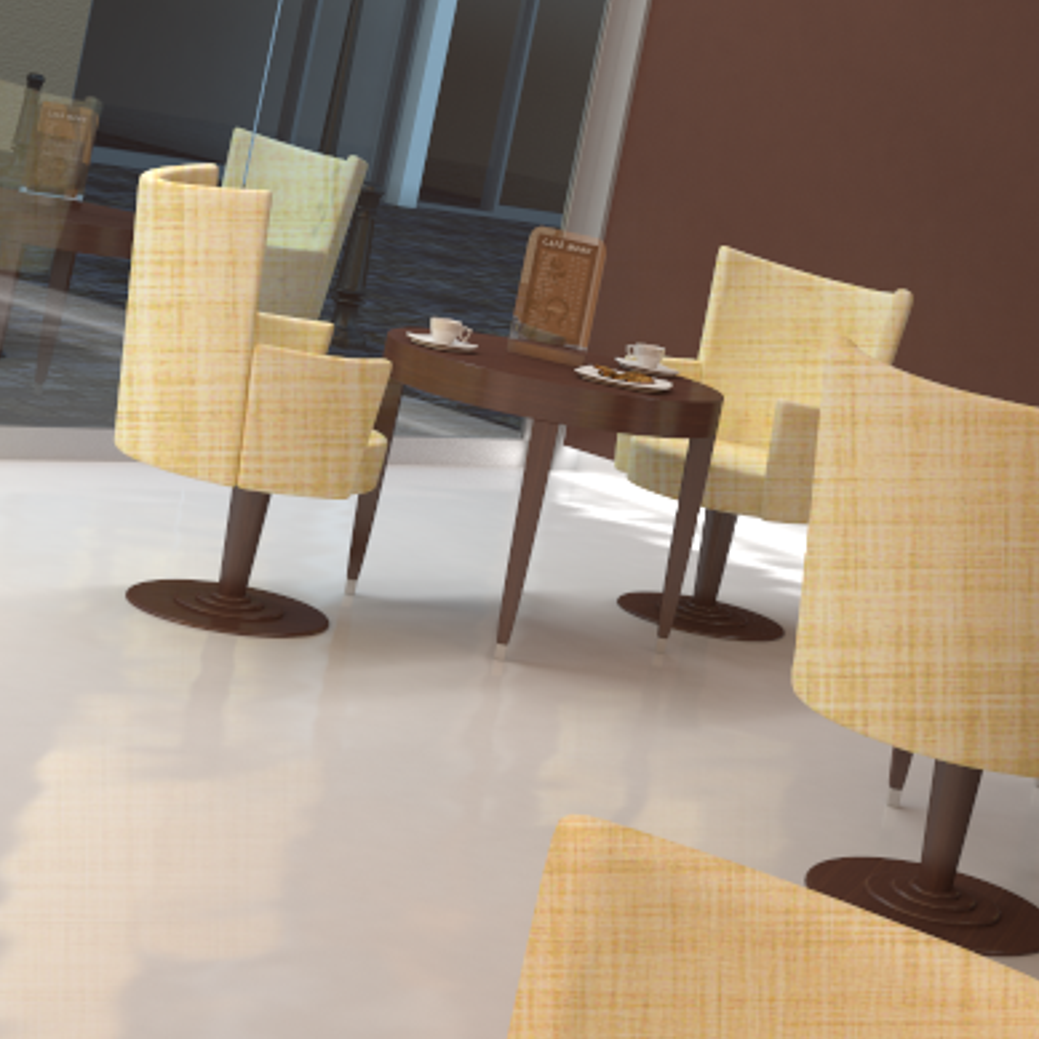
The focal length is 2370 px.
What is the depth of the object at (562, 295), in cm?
609.4
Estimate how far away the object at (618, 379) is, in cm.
590.6
